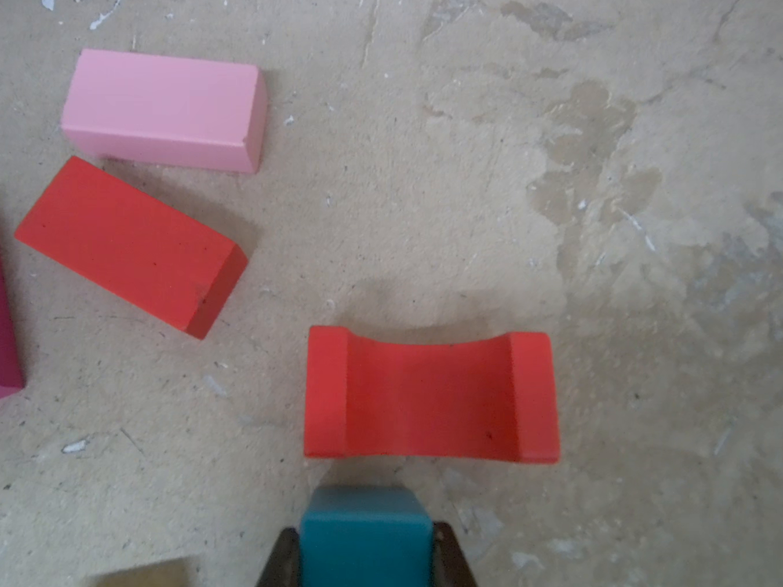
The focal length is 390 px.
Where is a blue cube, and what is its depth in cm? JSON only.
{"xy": [365, 578], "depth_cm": 8.4}
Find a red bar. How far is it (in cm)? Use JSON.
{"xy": [128, 243], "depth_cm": 11.5}
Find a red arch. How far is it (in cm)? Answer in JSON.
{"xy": [429, 394], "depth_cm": 10.4}
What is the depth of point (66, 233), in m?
0.116
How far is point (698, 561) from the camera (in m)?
0.115
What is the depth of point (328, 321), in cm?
12.7
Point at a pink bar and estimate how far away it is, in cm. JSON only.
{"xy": [164, 108], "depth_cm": 12.5}
